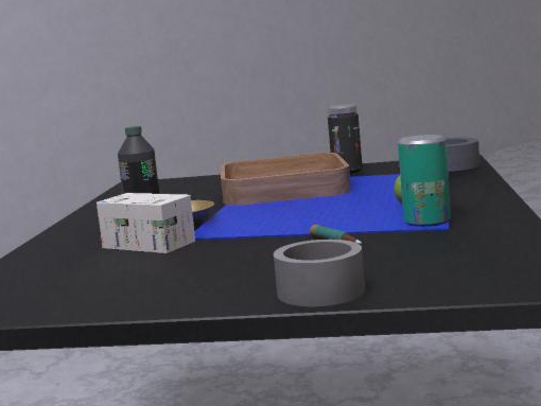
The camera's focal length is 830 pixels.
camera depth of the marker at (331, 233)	3.7 feet
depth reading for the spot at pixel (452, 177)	5.0 feet
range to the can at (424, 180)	3.8 feet
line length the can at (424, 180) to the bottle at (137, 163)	1.9 feet
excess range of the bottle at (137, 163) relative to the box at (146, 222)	1.0 feet
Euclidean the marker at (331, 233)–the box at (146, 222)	0.9 feet
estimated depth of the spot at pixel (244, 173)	5.4 feet
